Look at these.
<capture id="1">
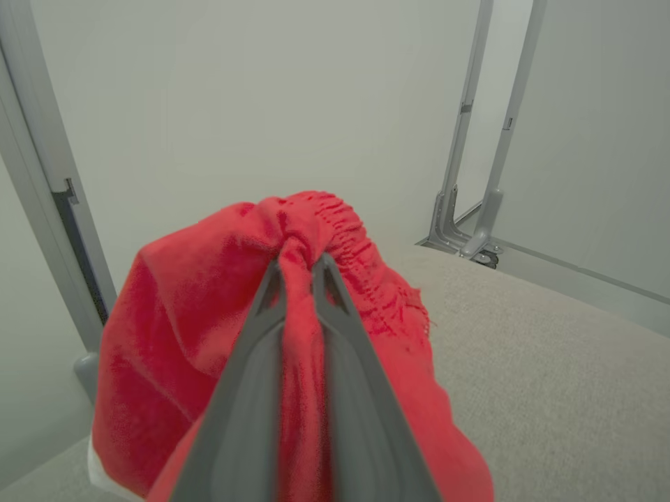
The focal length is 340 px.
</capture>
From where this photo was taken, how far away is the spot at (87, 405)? 49.6 cm.
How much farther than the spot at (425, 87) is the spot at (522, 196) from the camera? 24.0 cm.
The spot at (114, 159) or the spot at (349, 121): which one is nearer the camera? The spot at (114, 159).
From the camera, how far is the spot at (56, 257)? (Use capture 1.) 39.4 cm.
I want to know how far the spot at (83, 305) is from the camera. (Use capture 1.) 44.0 cm.
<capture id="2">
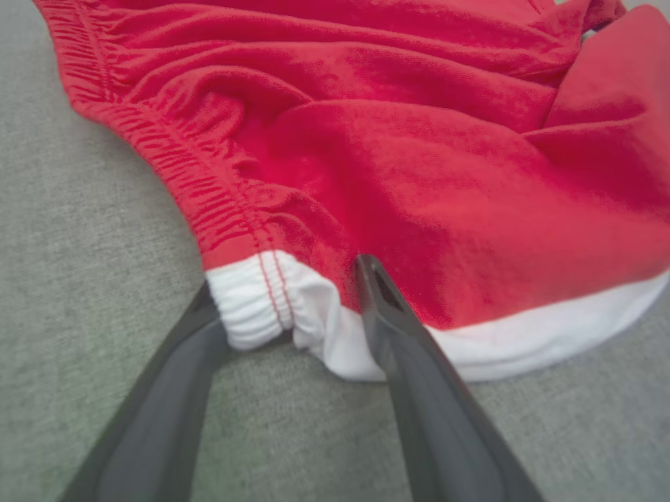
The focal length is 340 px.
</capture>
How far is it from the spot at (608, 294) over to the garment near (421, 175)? 7.6 cm.
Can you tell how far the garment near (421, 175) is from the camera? 12.4 cm.
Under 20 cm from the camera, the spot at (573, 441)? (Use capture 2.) Yes.
